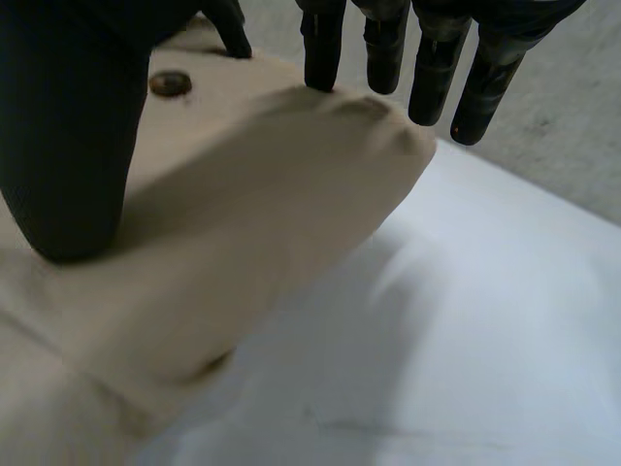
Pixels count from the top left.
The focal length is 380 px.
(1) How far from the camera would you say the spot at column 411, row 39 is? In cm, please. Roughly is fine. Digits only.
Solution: 57
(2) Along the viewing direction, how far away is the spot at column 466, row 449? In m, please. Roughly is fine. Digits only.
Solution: 0.15
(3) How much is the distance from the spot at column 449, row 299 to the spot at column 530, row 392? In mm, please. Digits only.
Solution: 62
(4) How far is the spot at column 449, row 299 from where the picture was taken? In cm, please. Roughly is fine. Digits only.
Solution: 23
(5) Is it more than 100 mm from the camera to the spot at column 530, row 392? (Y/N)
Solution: Y
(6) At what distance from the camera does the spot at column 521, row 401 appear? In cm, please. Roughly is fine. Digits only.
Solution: 18
